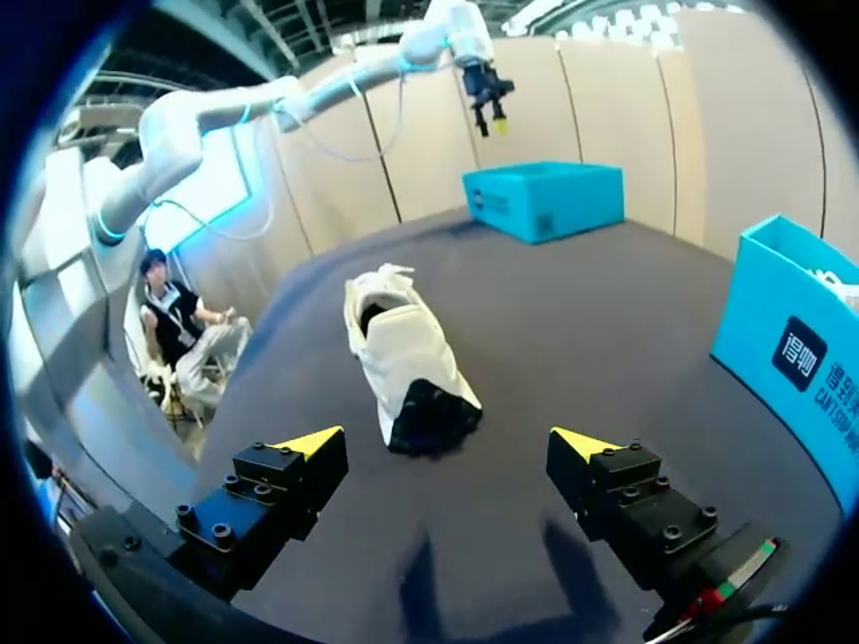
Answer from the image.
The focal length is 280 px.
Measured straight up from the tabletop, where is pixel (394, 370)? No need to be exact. 89 millimeters
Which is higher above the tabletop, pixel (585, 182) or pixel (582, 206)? Pixel (585, 182)
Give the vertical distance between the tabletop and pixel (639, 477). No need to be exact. 125 millimeters
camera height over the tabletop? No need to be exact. 208 millimeters
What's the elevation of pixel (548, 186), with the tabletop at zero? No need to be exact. 118 millimeters
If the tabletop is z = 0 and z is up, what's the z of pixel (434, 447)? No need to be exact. 0 millimeters
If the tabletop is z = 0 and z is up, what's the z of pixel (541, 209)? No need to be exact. 71 millimeters
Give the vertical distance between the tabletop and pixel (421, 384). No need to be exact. 77 millimeters
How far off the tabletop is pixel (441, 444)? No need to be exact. 0 millimeters
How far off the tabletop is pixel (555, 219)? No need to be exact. 44 millimeters
